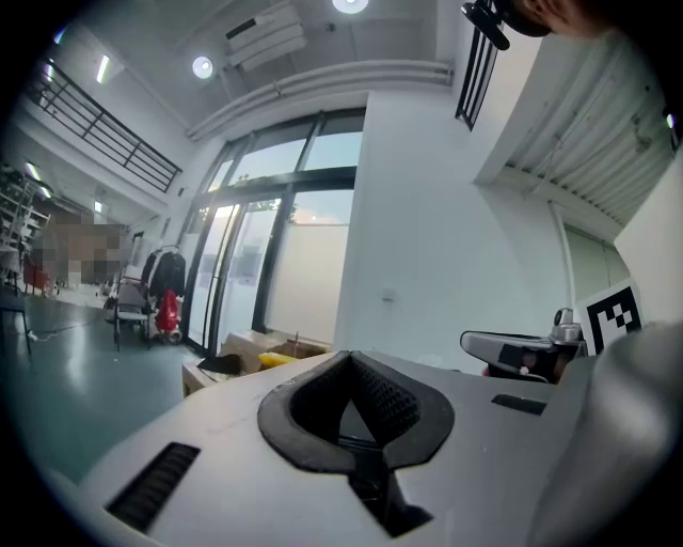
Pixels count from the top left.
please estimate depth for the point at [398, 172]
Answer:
1.38 metres
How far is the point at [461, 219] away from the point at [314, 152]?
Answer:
2.26 metres
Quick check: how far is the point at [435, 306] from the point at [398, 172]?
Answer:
1.25 metres
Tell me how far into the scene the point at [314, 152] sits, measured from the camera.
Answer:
2.16 metres
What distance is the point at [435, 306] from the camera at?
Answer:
1.09 metres
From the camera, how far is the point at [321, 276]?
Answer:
1.64 metres
